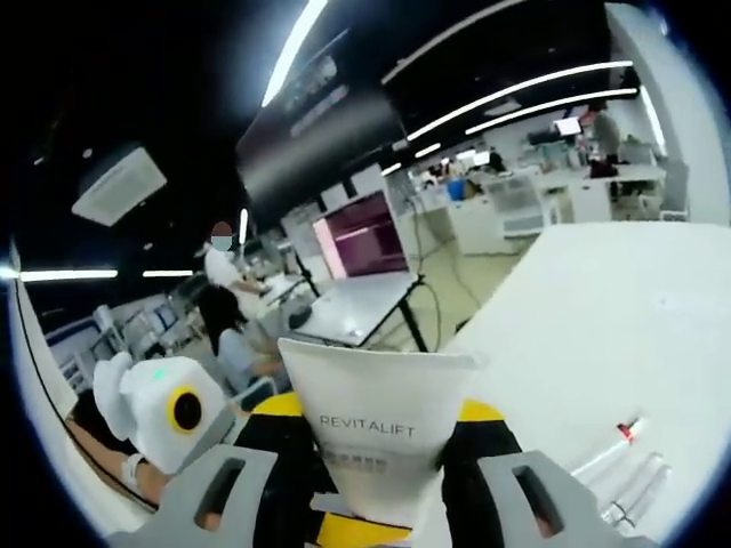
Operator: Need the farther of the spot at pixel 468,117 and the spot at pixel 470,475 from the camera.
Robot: The spot at pixel 468,117.
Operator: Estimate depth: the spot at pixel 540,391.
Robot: 30.3 cm.
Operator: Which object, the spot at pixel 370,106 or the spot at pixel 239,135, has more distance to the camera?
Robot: The spot at pixel 239,135.
